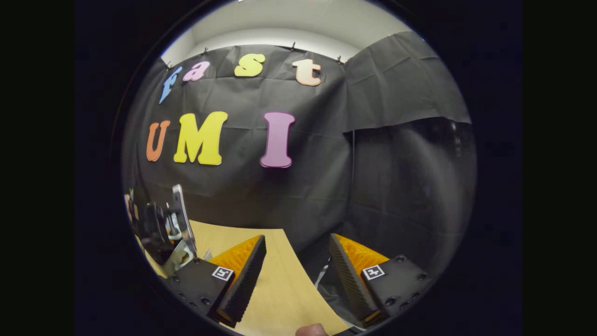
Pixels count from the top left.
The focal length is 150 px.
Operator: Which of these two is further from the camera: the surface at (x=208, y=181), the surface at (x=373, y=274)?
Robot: surface at (x=208, y=181)
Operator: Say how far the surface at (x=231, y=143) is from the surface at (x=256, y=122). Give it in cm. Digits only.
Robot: 17.6
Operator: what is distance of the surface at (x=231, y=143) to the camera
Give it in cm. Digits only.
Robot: 71.6
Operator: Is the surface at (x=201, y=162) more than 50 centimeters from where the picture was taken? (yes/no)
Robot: yes
